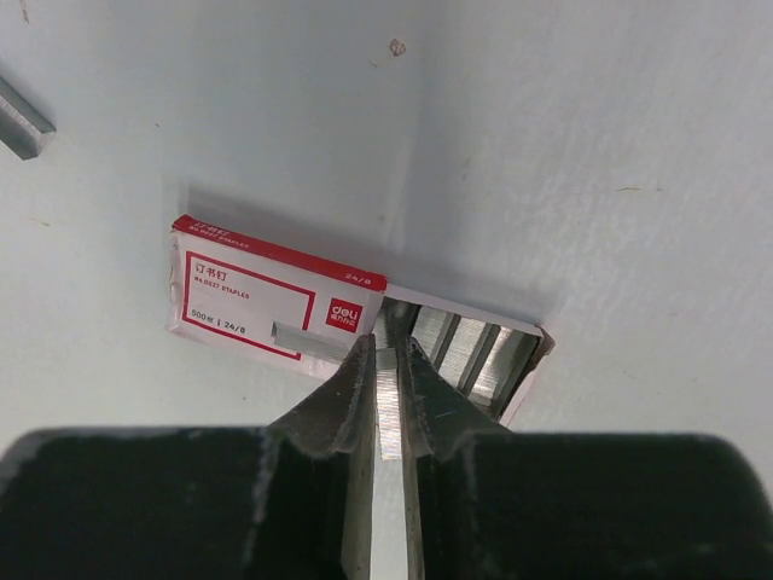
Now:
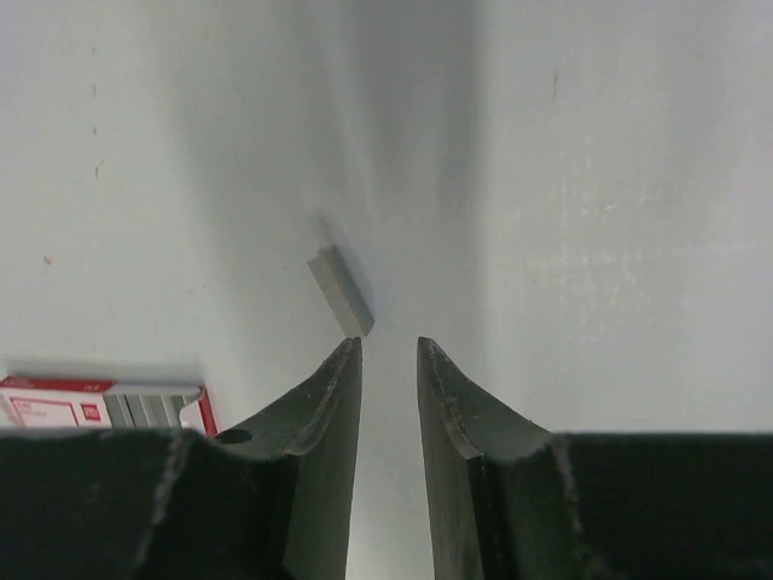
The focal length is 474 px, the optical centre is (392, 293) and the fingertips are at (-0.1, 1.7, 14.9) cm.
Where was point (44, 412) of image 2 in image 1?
[243, 292]
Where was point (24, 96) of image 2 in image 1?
out of view
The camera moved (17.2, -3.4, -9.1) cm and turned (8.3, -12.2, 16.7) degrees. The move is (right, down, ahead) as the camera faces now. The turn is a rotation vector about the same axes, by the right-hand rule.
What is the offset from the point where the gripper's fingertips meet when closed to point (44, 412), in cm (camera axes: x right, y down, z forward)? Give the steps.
Same point in image 1: (243, 292)
Lens distortion: small
Corrected for the turn = (243, 292) rotated by (-8.3, 12.2, -16.7) degrees = (361, 387)
Disparity in x = 361 - 44 = 317 px
Pixels from centre = 361 - 392 = -31 px
Depth = (focal length × move right - pixels from centre × move ahead) / disparity = (474 × 17.2 - (-31) × (-9.1)) / 317 = (8152.8 - 282.1) / 317 = 7870.7 / 317 = 24.8 cm
Right of the camera ≈ -18.5 cm
Down from the camera ≈ 6.3 cm
From the fingertips = (right, down, depth) - fingertips = (-18.5, 6.3, 24.8) - (-0.1, 1.7, 14.9) = (-18.4, 4.6, 9.9) cm
Would the fingertips close on that exact spot? no
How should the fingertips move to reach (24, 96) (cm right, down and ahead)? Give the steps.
Same point in image 1: out of view, so can't triangulate
Depth by eye ≈ 18.9 cm
Right of the camera ≈ -14.9 cm
Down from the camera ≈ -8.0 cm
From the fingertips = (right, down, depth) - fingertips = (-14.9, -8.0, 18.9) - (-0.1, 1.7, 14.9) = (-14.8, -9.7, 4.0) cm
Would the fingertips close on that exact spot? no
